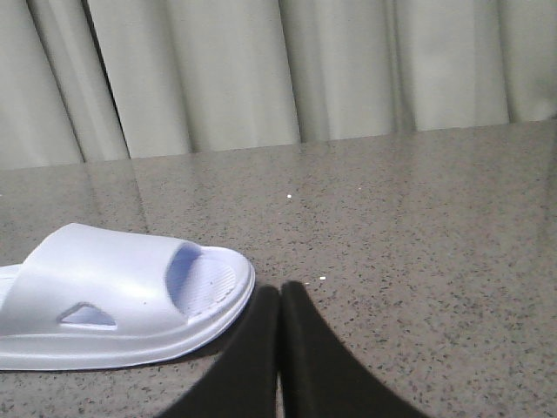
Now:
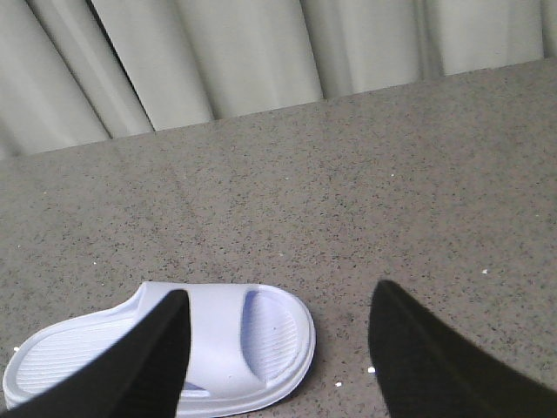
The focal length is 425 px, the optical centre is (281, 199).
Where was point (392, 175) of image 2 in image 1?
[359, 188]
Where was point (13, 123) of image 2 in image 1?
out of view
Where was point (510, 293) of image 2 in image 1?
[475, 270]
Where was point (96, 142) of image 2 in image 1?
[68, 164]
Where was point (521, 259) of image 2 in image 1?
[487, 246]
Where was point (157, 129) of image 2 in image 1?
[133, 157]
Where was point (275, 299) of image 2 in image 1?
[217, 258]
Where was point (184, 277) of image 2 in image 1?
hidden
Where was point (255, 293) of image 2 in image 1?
[197, 255]
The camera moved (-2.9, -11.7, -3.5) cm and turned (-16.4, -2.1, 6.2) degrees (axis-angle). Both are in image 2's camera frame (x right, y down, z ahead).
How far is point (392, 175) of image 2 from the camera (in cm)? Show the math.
Same point in image 1: (359, 188)
Lens distortion: small
Corrected for the turn = (359, 188) rotated by (16.4, 2.1, -6.2) degrees = (371, 51)
Parallax in y = 51 - 175 = -124 px
Pixels from centre = 51 - 199 = -148 px
Depth = (focal length * move down - pixels from centre * move ahead) / parallax = (425 * (-11.7) - (-148) * (-3.5)) / (-124) = (-4972.5 - 518) / (-124) = -5490.5 / (-124) = 44.3 cm
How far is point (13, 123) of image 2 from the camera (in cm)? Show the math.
Same point in image 1: out of view, so can't triangulate
Estimated depth ~ 68.6 cm
